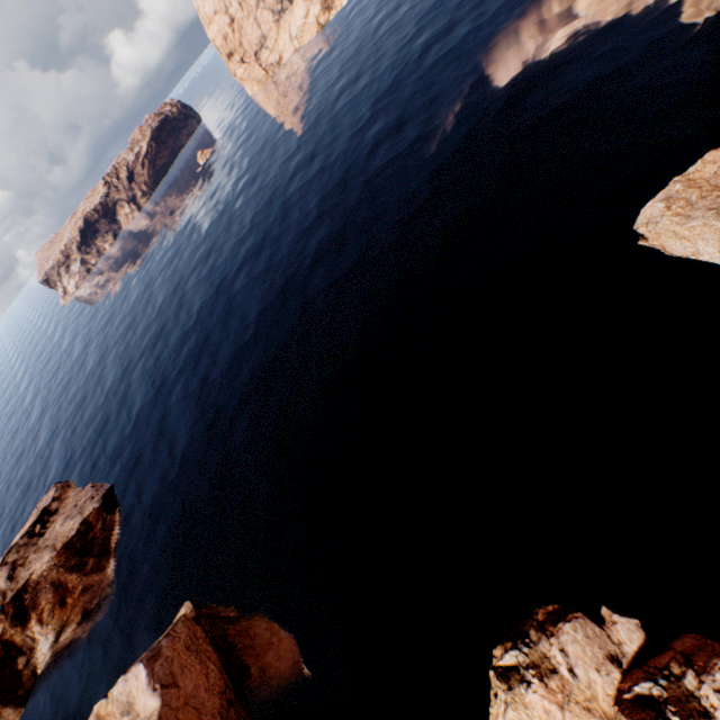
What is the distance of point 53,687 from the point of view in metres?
40.0

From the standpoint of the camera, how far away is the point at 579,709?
15656mm

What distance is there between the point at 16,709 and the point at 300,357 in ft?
169

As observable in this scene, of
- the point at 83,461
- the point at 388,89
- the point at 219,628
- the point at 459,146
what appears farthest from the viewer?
the point at 83,461

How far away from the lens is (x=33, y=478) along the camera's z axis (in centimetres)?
7588

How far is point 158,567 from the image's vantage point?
1521 inches

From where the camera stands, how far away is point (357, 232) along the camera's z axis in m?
45.0

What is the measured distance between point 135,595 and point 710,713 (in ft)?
153

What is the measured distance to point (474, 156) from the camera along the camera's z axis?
3822cm

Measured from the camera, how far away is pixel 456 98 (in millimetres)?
45375

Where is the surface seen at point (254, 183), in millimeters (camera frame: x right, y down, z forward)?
(-22444, -37566, 76812)

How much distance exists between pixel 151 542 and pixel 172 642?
65.7 ft

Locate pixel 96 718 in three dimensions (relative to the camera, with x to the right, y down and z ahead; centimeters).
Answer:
(-1745, 2370, 2381)

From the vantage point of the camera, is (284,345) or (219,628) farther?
(284,345)

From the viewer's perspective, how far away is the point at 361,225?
45125 mm

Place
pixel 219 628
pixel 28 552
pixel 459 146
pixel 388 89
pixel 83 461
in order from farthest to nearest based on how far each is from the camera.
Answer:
pixel 83 461 → pixel 388 89 → pixel 28 552 → pixel 459 146 → pixel 219 628

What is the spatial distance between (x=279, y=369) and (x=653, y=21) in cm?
4816

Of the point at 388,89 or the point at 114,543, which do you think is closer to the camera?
the point at 114,543

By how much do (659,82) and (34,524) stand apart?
90.4m

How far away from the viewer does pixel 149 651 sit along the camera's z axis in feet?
78.7

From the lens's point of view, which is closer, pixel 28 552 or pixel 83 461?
pixel 28 552

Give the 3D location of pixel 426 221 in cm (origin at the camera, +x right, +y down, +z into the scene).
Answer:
(708, -1470, 3809)

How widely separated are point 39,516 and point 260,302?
48.5 meters
